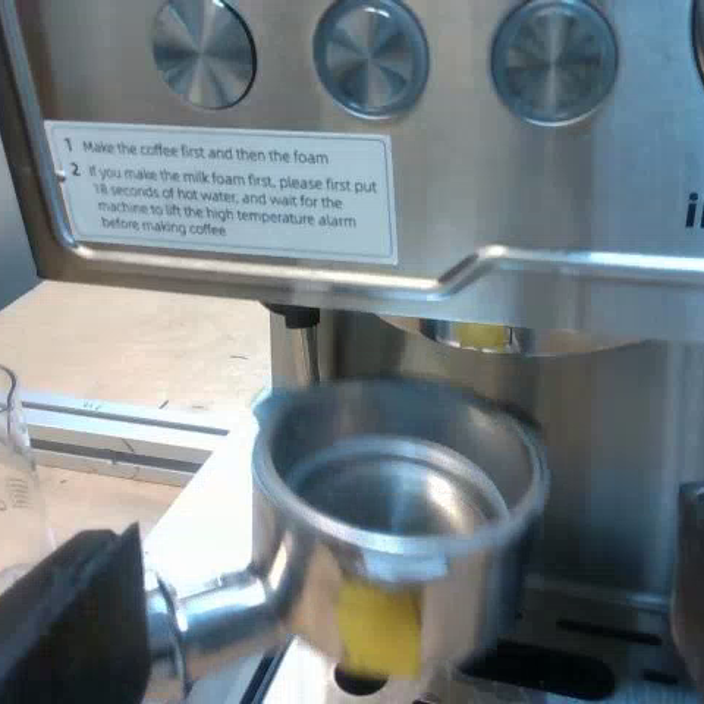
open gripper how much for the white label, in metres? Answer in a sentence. The white label is approximately 0.024m in width.
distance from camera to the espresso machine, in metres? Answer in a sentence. Relative to the camera, the espresso machine sits at a depth of 0.155m.
